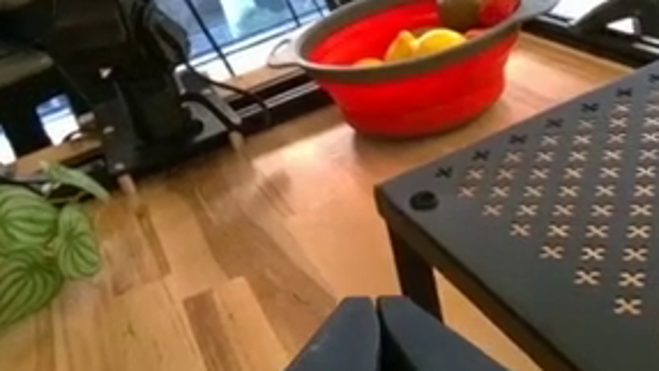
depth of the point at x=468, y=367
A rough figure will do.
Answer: 3 in
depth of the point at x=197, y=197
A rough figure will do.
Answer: 25 in
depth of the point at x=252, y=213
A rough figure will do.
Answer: 23 in
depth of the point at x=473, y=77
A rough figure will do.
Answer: 23 in
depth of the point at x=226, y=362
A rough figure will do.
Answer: 17 in
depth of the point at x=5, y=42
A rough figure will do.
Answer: 40 in
